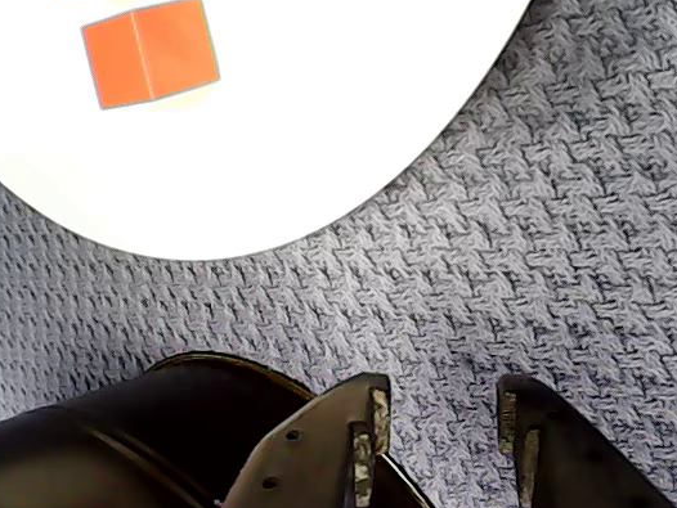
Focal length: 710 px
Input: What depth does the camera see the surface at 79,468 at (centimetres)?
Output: 14.5 cm.
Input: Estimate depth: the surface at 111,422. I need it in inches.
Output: 6.5 in.
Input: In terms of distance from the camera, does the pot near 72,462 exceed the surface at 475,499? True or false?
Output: False.
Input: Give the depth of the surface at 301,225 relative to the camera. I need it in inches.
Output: 5.9 in.
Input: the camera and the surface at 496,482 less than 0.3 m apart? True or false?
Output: True.
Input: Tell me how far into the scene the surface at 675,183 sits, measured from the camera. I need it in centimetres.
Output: 12.5 cm.
